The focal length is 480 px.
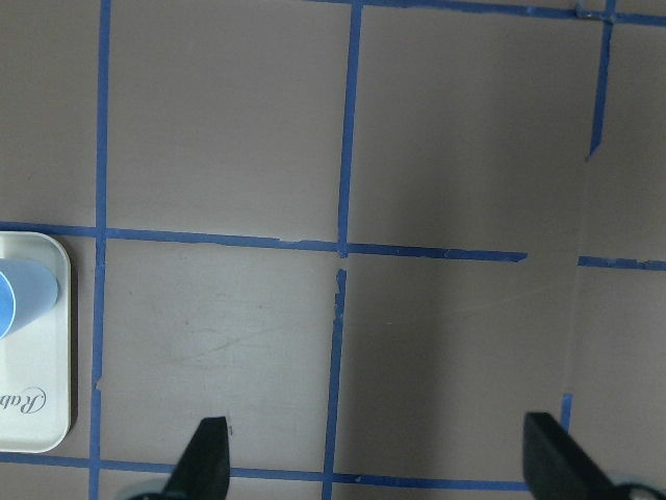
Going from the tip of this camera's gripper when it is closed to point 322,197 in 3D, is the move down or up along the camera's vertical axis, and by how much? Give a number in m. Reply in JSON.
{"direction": "up", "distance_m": 0.112}

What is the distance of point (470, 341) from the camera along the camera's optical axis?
1.616ft

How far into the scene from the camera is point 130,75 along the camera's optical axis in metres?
0.469

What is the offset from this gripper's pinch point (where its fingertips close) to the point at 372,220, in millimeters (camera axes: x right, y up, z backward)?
(24, 89, -322)

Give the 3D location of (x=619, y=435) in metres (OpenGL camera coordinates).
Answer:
(0.296, -0.192, -0.502)

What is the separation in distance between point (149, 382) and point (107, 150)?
23.7 centimetres

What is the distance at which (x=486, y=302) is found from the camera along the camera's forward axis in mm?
489

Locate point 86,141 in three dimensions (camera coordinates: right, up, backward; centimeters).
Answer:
(-24.5, 10.9, -47.4)

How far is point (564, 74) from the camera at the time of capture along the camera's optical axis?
47.2 centimetres

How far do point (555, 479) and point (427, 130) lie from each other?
0.395 metres

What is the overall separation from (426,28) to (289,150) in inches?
6.96

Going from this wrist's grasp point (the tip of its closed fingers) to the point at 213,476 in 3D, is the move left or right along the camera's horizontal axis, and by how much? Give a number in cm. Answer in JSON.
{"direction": "left", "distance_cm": 4.5}

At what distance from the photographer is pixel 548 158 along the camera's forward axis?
18.84 inches

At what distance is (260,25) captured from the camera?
0.466 m

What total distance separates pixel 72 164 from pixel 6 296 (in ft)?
0.472

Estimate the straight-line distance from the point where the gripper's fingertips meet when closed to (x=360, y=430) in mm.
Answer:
362

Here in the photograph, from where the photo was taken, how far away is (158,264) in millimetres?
484

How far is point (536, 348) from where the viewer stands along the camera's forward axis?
0.494 metres

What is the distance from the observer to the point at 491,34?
0.469 meters

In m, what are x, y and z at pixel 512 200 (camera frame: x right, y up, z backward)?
(0.176, 0.051, -0.482)

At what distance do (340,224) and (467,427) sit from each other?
0.813 feet

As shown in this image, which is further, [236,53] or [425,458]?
[425,458]
